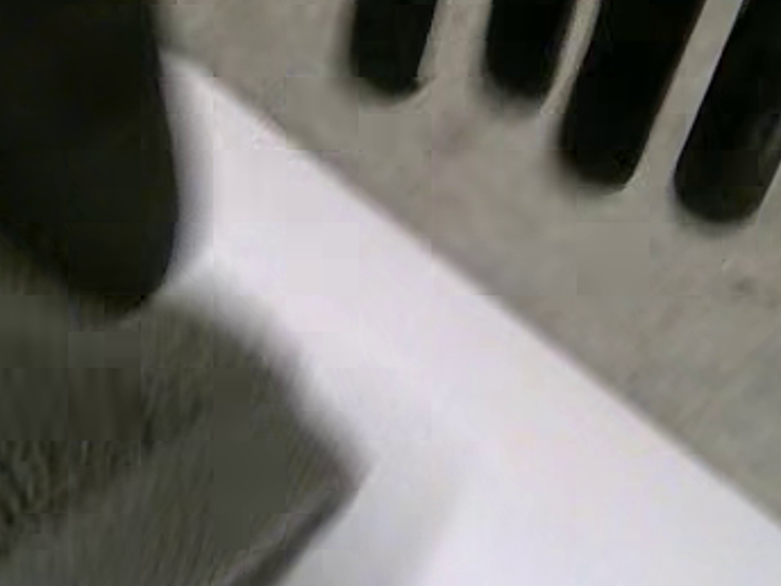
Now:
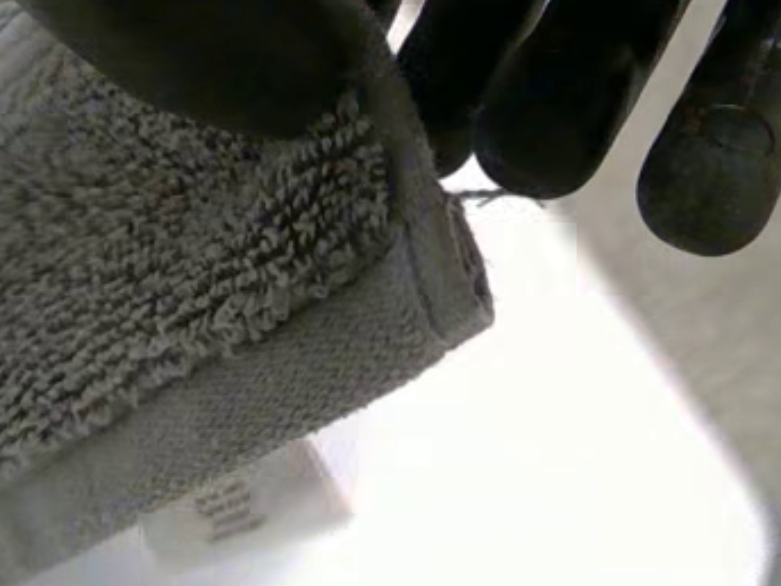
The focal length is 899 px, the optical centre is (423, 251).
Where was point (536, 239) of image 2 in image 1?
[541, 383]
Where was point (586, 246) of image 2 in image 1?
[594, 372]
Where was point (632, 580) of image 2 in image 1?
out of view
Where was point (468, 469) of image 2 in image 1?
out of view
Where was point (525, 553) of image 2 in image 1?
out of view
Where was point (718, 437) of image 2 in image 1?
out of view
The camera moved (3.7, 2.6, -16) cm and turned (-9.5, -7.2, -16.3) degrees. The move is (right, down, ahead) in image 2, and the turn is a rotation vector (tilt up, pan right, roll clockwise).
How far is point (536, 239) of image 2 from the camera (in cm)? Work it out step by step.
Same point in image 1: (541, 383)
Lens distortion: small
With the camera's turn undone = (541, 383) rotated by (9.5, 7.2, 16.3) degrees = (633, 280)
Shift in x = 633 - 536 = 97 px
Pixels from centre = 633 - 423 = 210 px
Depth = (focal length * move right - pixels from centre * move ahead) / shift = (899 * 3.7 - 210 * (-16)) / 97 = (3326.3 - (-3360)) / 97 = 6686.3 / 97 = 68.9 cm
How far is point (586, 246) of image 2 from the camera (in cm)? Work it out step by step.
Same point in image 1: (594, 372)
Lens distortion: small
With the camera's turn undone = (594, 372) rotated by (9.5, 7.2, 16.3) degrees = (689, 285)
Shift in x = 689 - 586 = 103 px
Pixels from centre = 689 - 423 = 266 px
Depth = (focal length * move right - pixels from centre * move ahead) / shift = (899 * 3.7 - 266 * (-16)) / 103 = (3326.3 - (-4256)) / 103 = 7582.3 / 103 = 73.6 cm
